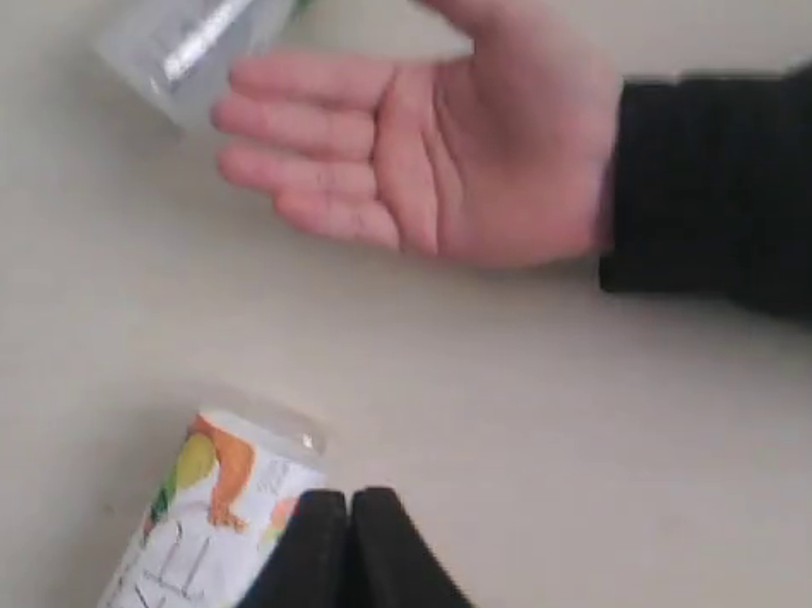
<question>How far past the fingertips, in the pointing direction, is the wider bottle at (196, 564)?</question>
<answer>18.3 centimetres</answer>
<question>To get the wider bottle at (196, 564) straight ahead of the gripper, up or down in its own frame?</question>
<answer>down</answer>
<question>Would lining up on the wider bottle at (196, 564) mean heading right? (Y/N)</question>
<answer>N</answer>
